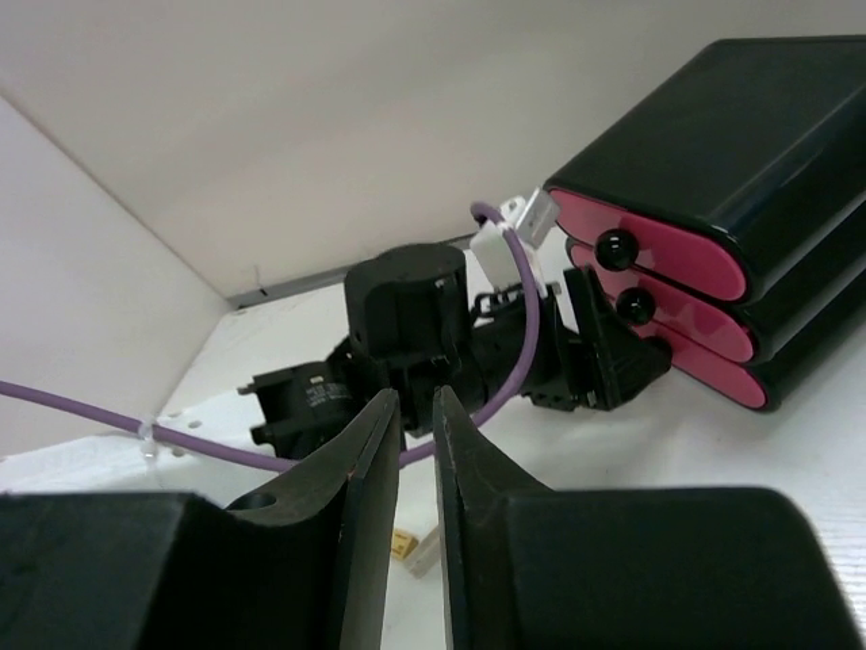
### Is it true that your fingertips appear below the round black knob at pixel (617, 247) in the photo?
yes

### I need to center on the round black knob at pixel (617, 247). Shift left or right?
right

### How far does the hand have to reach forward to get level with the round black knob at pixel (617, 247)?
195 mm

